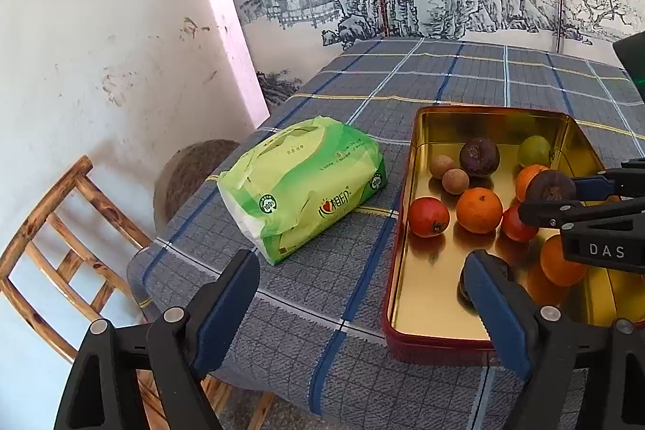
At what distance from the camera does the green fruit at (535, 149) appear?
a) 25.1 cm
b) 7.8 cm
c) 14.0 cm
a) 25.1 cm
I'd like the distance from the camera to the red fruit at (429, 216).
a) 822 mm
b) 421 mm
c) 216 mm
c) 216 mm
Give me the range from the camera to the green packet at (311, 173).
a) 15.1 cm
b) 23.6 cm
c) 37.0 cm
b) 23.6 cm
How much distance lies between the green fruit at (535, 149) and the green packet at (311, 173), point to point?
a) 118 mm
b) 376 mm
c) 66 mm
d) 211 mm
d) 211 mm
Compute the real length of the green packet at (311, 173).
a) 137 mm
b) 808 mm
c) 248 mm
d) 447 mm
a) 137 mm
